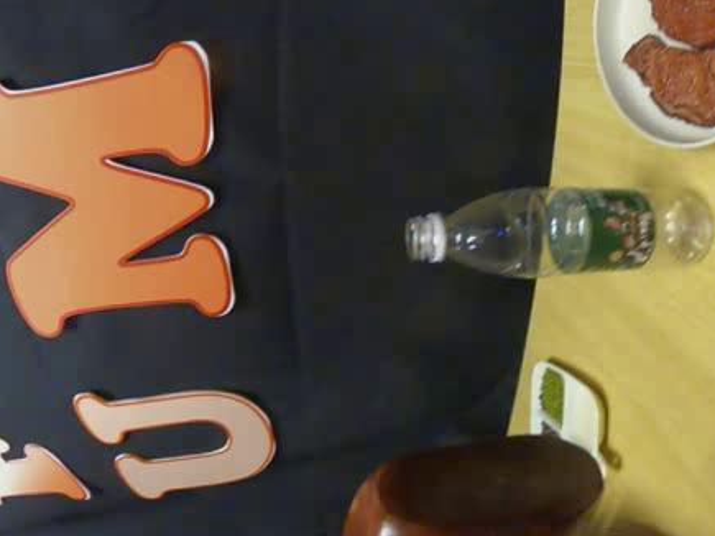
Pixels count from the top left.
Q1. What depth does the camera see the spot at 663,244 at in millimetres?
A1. Its depth is about 328 millimeters.

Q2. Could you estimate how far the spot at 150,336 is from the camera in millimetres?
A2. The spot at 150,336 sits about 689 millimeters away.

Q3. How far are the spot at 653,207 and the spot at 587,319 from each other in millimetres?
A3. Best guess: 258 millimeters.

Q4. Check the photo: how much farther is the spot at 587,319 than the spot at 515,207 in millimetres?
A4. It's 224 millimeters farther away.

